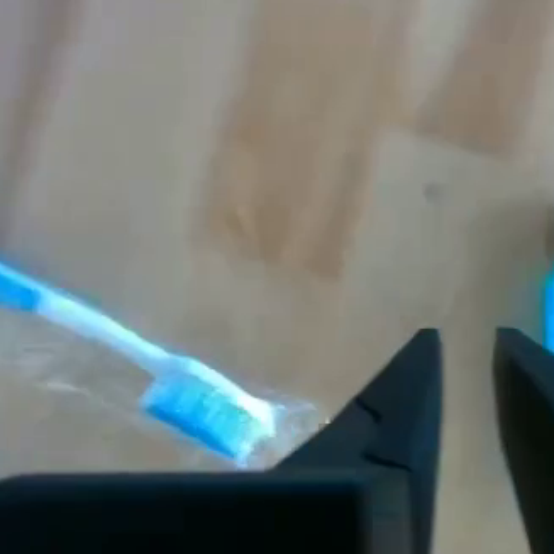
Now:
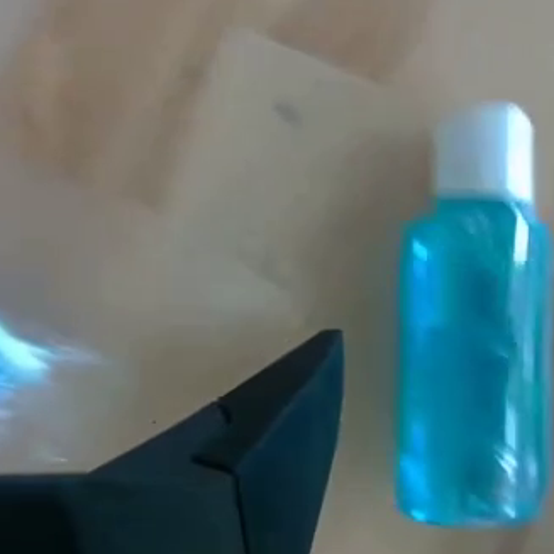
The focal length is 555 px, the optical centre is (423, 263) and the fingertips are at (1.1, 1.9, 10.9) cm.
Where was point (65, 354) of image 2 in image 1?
[294, 405]
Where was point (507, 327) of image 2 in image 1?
out of view
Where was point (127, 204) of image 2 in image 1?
[318, 279]
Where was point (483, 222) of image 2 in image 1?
out of view
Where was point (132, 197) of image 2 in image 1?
[321, 273]
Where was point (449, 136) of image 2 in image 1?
out of view
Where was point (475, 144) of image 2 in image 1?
out of view
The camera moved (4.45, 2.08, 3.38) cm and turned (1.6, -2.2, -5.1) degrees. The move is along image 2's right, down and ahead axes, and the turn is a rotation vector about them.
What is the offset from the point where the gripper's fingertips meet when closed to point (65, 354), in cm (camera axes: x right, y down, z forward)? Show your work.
In image 1: (294, 405)
Lens distortion: small
With the camera's turn undone = (294, 405) rotated by (-1.6, 2.2, 5.1) degrees = (303, 409)
Parallax in x = 303 - 65 = 238 px
Pixels from centre = 303 - 423 = -120 px
Depth = (focal length * move right - pixels from centre * move ahead) / parallax = (555 * 4.45 - (-120) * 3.38) / 238 = (2469.75 - (-405.6)) / 238 = 2875.35 / 238 = 12.1 cm
Right of the camera = (x - centre x) * depth / focal length = (65 - 423) * 12.1 / 555 = -7.8 cm
Down from the camera = (y - centre y) * depth / focal length = (354 - 263) * 12.1 / 555 = 2.0 cm
Offset = (right, down, depth) - fingertips = (-7.8, 2.0, 12.1) - (1.1, 1.9, 10.9) = (-8.9, 0.1, 1.2) cm
Would the fingertips close on that exact spot? no
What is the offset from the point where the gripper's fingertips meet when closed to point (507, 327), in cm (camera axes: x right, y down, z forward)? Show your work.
In image 1: out of view, so can't triangulate
Depth by eye: about 10.9 cm
Right of the camera = (x - centre x) * depth / focal length = (507 - 423) * 10.9 / 555 = 1.6 cm
Down from the camera = (y - centre y) * depth / focal length = (327 - 263) * 10.9 / 555 = 1.3 cm
Offset = (right, down, depth) - fingertips = (1.6, 1.3, 10.9) - (1.1, 1.9, 10.9) = (0.5, -0.6, 0.0) cm
Would the fingertips close on that exact spot? yes
